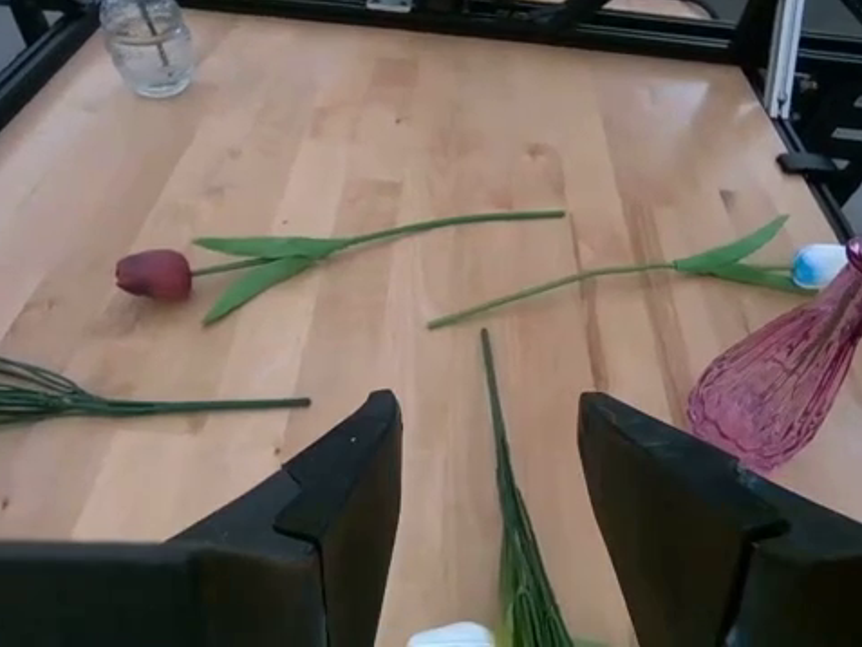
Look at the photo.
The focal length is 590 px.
How far is the red tulip from the end of the gripper fingers (cm)? A rough figure will do. -> roughly 33 centimetres
